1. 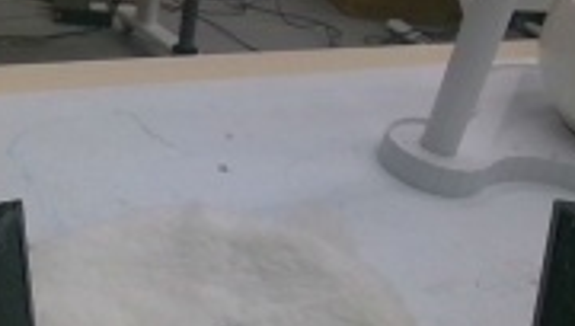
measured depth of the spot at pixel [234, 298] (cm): 20.6
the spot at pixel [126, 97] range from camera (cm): 38.0
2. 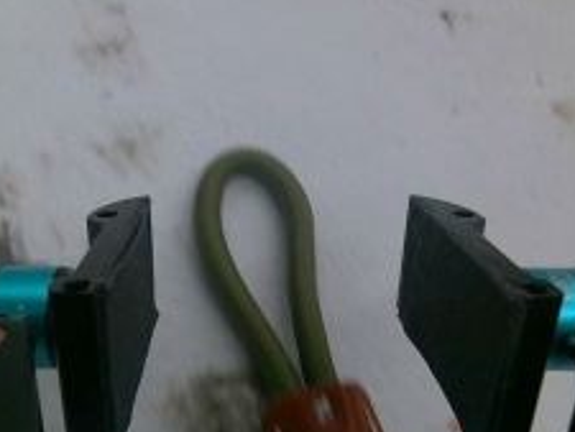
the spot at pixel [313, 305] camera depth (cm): 13.6
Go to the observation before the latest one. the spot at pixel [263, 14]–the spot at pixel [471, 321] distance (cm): 235.6
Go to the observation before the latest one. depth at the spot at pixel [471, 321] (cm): 27.9
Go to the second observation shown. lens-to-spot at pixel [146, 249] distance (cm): 9.8
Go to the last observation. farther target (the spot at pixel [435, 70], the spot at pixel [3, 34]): spot at pixel [435, 70]
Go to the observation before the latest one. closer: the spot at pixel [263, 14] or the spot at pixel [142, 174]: spot at pixel [142, 174]
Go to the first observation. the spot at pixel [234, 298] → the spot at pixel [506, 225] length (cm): 19.0
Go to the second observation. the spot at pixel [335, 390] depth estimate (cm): 12.0
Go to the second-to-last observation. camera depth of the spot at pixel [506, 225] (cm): 35.1
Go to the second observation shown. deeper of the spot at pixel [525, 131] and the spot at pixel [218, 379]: spot at pixel [525, 131]
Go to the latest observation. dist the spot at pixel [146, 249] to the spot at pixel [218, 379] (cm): 4.2
